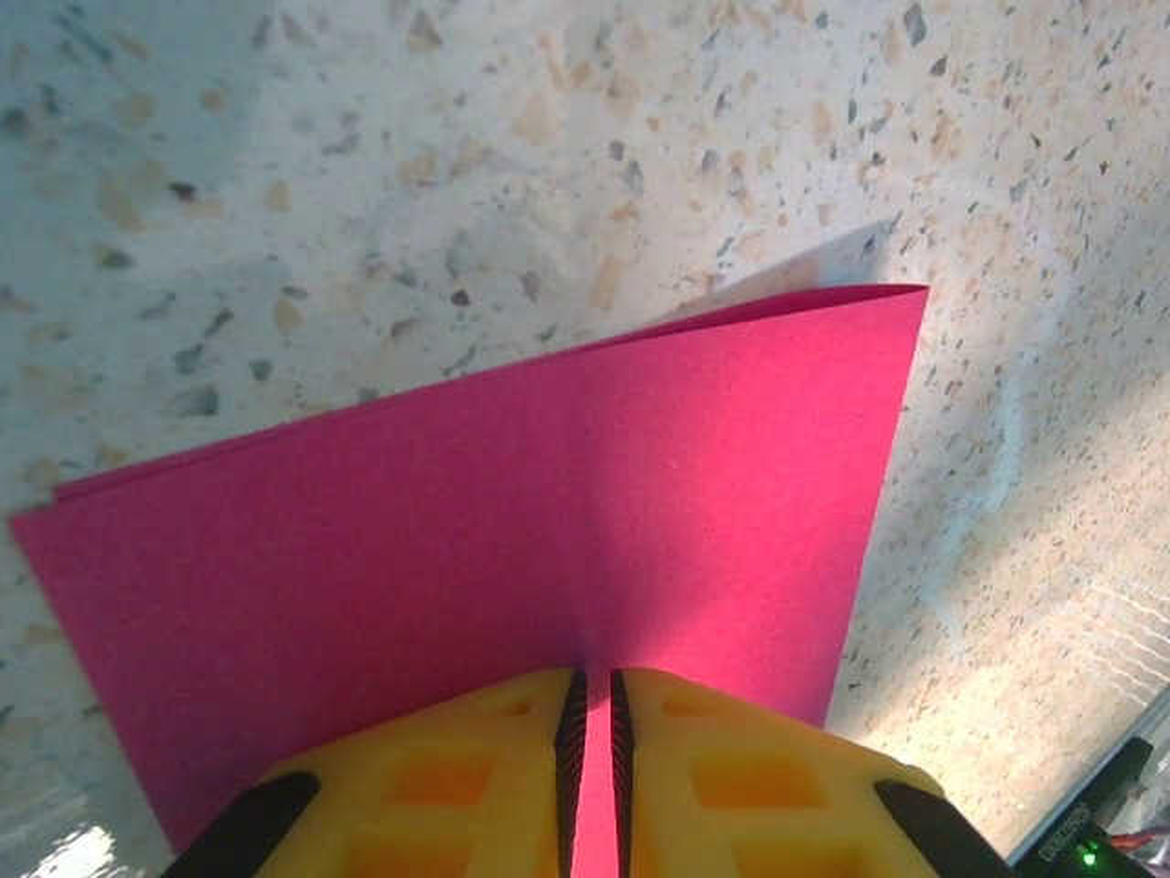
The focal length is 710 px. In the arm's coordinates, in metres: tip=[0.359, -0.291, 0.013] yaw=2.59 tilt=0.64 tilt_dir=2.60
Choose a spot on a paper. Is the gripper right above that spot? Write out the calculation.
Paper: at (651, 498)
Where the gripper would land: (592, 697)
Gap right in the picture ~ 0.007 m
Gap up in the picture ~ 0.028 m
Picture right, in the arm's axes = (cos(yaw), sin(yaw)) = (cos(2.59), sin(2.59)) = (-0.852, 0.524)
Picture up, in the arm's axes = (-sin(yaw), cos(yaw)) = (-0.524, -0.852)
Move = gap right * picture right + gap up * picture up = 0.007 * (-0.852, 0.524) + 0.028 * (-0.524, -0.852) = (-0.021, -0.020) m
Target = tip + move = (0.359, -0.291) + (-0.021, -0.020) = (0.338, -0.311) m
Length of the move = sqrt((-0.021)**2 + (-0.020)**2) = 0.029 m
Lined up (within 0.02 m)? 0.029 >= 0.02, so no
